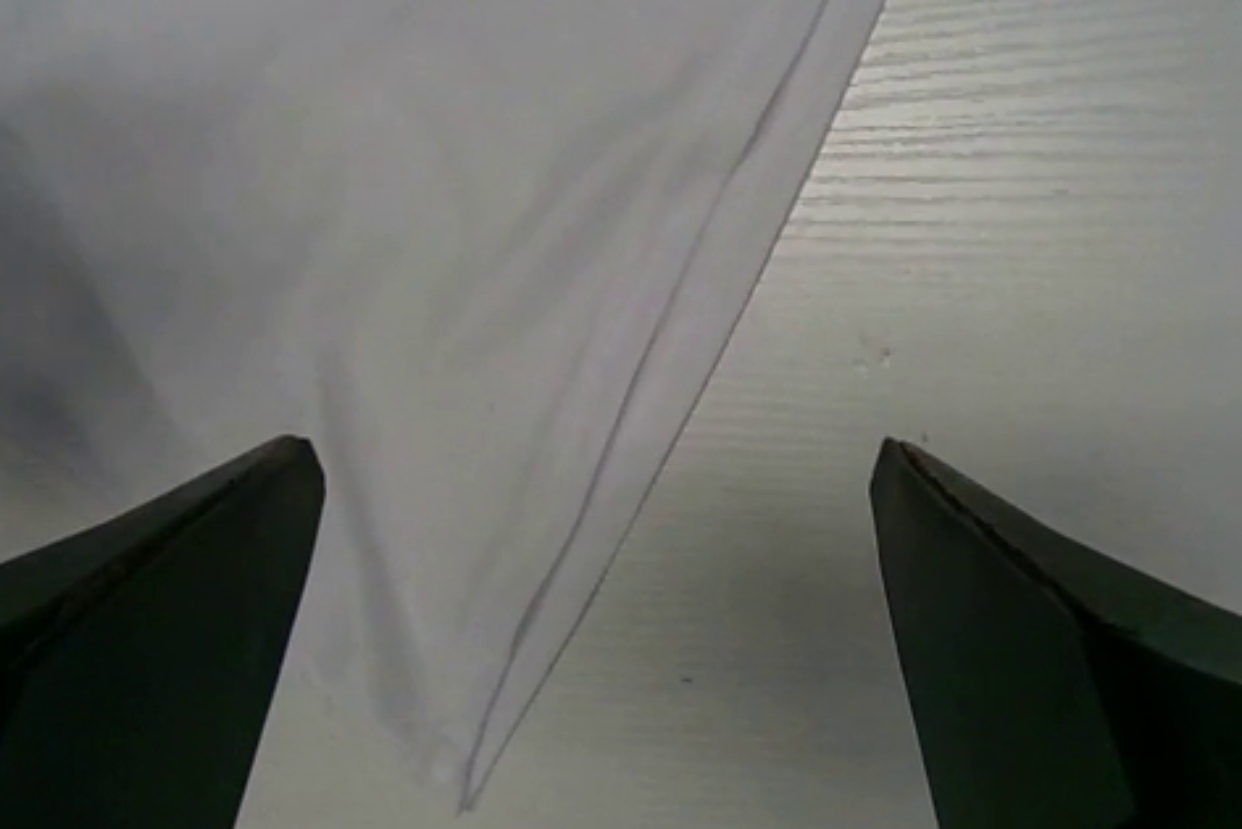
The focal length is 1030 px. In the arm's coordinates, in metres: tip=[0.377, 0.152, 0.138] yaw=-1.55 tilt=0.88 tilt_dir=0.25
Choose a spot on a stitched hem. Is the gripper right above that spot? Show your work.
Stitched hem: at (661, 388)
Spot straight below the gripper: (740, 402)
Error right in the image ≈ -0.021 m
Error up in the image ≈ 0.003 m
Image right, in the arm's axes = (cos(yaw), sin(yaw)) = (cos(-1.55), sin(-1.55)) = (0.021, -1.000)
Image up, in the arm's axes = (-sin(yaw), cos(yaw)) = (1.000, 0.021)
Move = error right × image right + error up × image up = -0.021 × (0.021, -1.000) + 0.003 × (1.000, 0.021) = (0.003, 0.021) m
Target = tip + move = (0.377, 0.152) + (0.003, 0.021) = (0.380, 0.173) m
Distance to move = √(0.003² + 0.021²) = 0.021 m
Lined up (within 0.02 m)? 0.021 ≥ 0.02, so no
